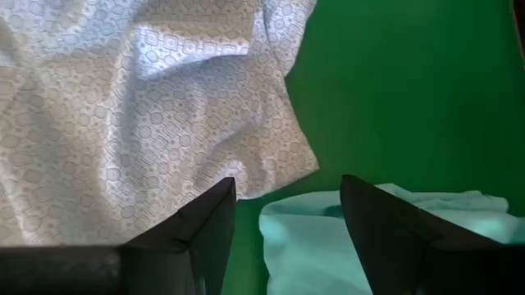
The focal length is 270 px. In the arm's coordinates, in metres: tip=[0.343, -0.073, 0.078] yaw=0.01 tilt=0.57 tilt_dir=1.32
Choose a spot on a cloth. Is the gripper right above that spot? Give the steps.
Cloth: at (146, 111)
Where the gripper would land: (260, 195)
Gap right in the image ≈ -0.078 m
Gap up in the image ≈ 0.057 m
Image right, in the arm's axes = (cos(yaw), sin(yaw)) = (cos(0.01), sin(0.01)) = (1.000, 0.010)
Image up, in the arm's axes = (-sin(yaw), cos(yaw)) = (-0.010, 1.000)
Move = gap right × image right + gap up × image up = -0.078 × (1.000, 0.010) + 0.057 × (-0.010, 1.000) = (-0.079, 0.056) m
Goal = tip + move = (0.343, -0.073) + (-0.079, 0.056) = (0.264, -0.017) m
Length of the move = √((-0.079)² + 0.056²) = 0.097 m
Lined up (within 0.02 m)? 0.097 ≥ 0.02, so no
